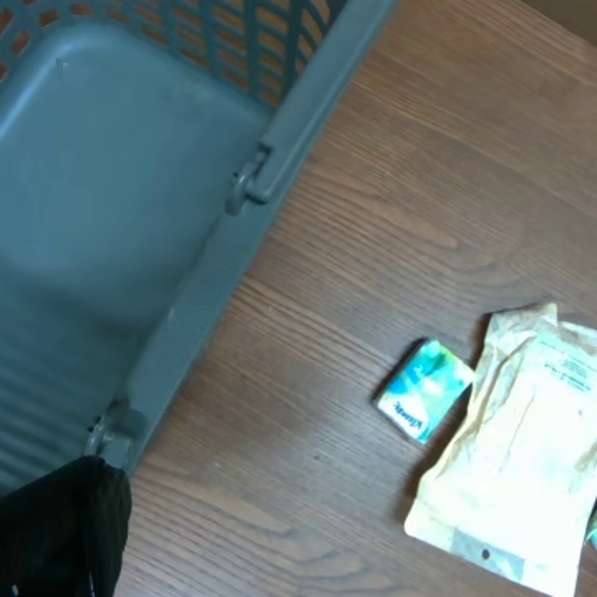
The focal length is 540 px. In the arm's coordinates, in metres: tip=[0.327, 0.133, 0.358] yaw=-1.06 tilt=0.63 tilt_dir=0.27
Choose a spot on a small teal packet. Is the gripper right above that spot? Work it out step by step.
Small teal packet: at (431, 380)
Spot straight below the gripper: (301, 405)
Offset right in the image ≈ 0.104 m
Offset up in the image ≈ 0.022 m
Image right, in the arm's axes = (cos(yaw), sin(yaw)) = (cos(-1.06), sin(-1.06)) = (0.489, -0.872)
Image up, in the arm's axes = (-sin(yaw), cos(yaw)) = (0.872, 0.489)
Move = offset right × image right + offset up × image up = 0.104 × (0.489, -0.872) + 0.022 × (0.872, 0.489) = (0.070, -0.080) m
New position = tip + move = (0.327, 0.133) + (0.070, -0.080) = (0.397, 0.053) m
Distance to move = √(0.070² + (-0.080)²) = 0.106 m
Lined up (within 0.02 m)? 0.106 ≥ 0.02, so no
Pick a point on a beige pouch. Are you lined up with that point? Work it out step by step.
Beige pouch: at (509, 488)
Spot straight below the gripper: (301, 405)
Offset right in the image ≈ 0.168 m
Offset up in the image ≈ -0.064 m
Image right, in the arm's axes = (cos(yaw), sin(yaw)) = (cos(-1.06), sin(-1.06)) = (0.489, -0.872)
Image up, in the arm's axes = (-sin(yaw), cos(yaw)) = (0.872, 0.489)
Move = offset right × image right + offset up × image up = 0.168 × (0.489, -0.872) + (-0.064) × (0.872, 0.489) = (0.026, -0.178) m
New position = tip + move = (0.327, 0.133) + (0.026, -0.178) = (0.353, -0.045) m
Distance to move = √(0.026² + (-0.178)²) = 0.180 m
Lined up (within 0.02 m)? 0.180 ≥ 0.02, so no
